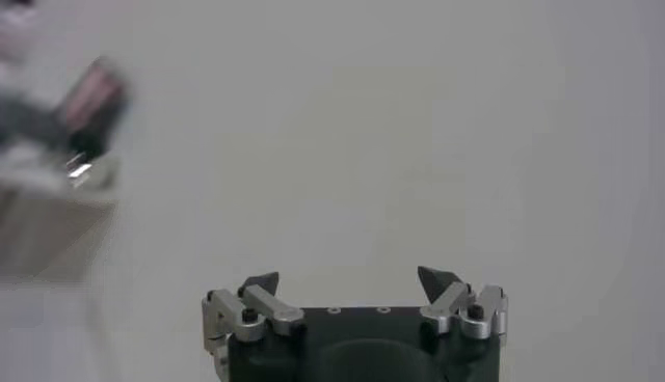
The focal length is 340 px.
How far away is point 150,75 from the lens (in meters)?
0.934

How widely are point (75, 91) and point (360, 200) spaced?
46.44 inches

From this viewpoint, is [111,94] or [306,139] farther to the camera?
[111,94]

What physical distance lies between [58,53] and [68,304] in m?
1.054

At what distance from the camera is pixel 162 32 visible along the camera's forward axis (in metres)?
0.951

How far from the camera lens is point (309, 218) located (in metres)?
0.491

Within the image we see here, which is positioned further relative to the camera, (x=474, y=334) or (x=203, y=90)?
(x=203, y=90)

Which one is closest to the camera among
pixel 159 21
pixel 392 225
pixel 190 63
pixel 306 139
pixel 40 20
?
pixel 392 225

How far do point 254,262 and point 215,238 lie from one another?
120 mm

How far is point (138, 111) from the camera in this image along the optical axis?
926mm

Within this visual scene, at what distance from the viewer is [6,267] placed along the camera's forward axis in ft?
3.282

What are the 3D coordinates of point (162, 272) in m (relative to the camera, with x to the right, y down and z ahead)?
(-0.346, 0.151, 0.684)

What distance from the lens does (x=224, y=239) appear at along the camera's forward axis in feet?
1.954

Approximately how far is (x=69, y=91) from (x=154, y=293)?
91.0 centimetres

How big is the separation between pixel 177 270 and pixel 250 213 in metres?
0.222

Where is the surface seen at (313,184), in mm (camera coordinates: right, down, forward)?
(-32, -19, 502)

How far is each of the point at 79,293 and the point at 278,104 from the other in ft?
2.290

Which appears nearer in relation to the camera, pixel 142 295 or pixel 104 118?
pixel 142 295

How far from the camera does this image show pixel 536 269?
1.076 feet

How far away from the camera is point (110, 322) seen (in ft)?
2.420

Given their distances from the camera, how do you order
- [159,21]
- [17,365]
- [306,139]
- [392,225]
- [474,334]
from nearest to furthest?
1. [474,334]
2. [392,225]
3. [306,139]
4. [17,365]
5. [159,21]

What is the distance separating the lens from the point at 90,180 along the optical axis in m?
0.860

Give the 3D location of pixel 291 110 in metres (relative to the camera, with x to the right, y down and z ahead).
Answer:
(-0.074, -0.147, 0.579)
